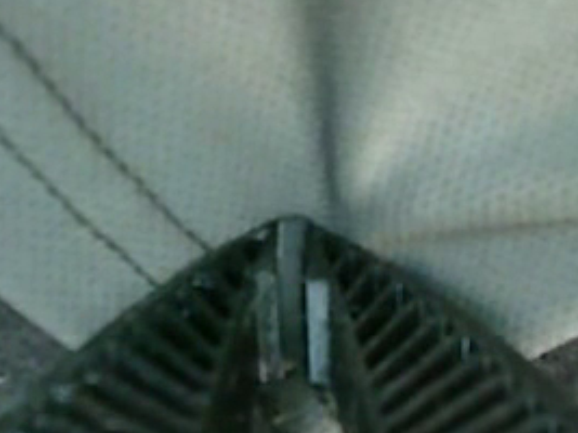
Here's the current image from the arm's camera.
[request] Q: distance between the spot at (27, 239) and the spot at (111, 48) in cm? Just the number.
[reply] 3.0
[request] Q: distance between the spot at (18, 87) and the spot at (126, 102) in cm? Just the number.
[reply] 1.5
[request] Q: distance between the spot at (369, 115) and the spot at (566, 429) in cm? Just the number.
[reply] 5.0
